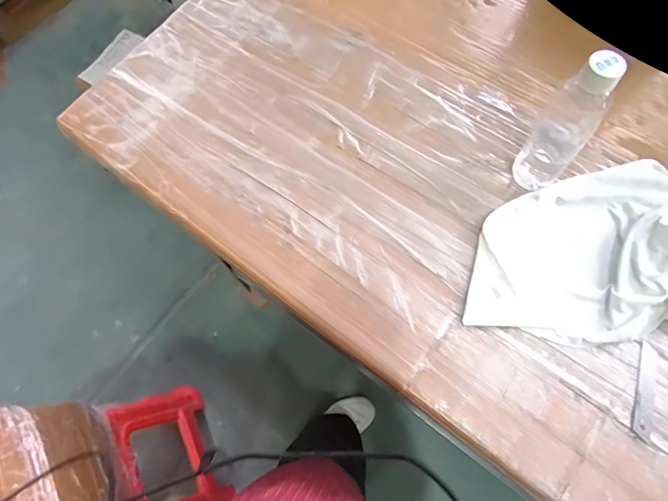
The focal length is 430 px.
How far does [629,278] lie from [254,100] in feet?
1.768

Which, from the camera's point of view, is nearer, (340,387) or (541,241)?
(541,241)

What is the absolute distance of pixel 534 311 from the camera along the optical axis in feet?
1.640

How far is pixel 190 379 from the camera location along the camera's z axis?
4.439 ft

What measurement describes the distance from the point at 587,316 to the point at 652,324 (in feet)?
0.227

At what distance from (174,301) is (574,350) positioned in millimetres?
1255

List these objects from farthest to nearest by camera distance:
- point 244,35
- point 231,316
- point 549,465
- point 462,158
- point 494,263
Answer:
point 231,316
point 244,35
point 462,158
point 494,263
point 549,465

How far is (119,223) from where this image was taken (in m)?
1.536

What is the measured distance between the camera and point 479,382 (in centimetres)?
47.8

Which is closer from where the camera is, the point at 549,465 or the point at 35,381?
the point at 549,465

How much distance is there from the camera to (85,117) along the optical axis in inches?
25.28

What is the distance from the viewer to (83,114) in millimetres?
643

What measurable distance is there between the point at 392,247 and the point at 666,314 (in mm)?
318

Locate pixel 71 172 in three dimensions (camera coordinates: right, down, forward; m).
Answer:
(-1.010, -0.300, 1.653)

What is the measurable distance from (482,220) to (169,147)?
440 millimetres

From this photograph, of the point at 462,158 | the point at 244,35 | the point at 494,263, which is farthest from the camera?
the point at 244,35

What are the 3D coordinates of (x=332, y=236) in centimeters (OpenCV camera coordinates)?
(-0.2, -1.8, 55.0)

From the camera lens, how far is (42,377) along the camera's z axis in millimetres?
1384

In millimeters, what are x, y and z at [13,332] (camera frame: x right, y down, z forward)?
(-1090, 279, 1463)

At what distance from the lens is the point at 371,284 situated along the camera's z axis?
20.43 inches

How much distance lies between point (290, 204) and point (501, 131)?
307mm

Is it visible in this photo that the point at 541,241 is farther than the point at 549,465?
Yes

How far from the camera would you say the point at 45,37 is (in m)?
1.968
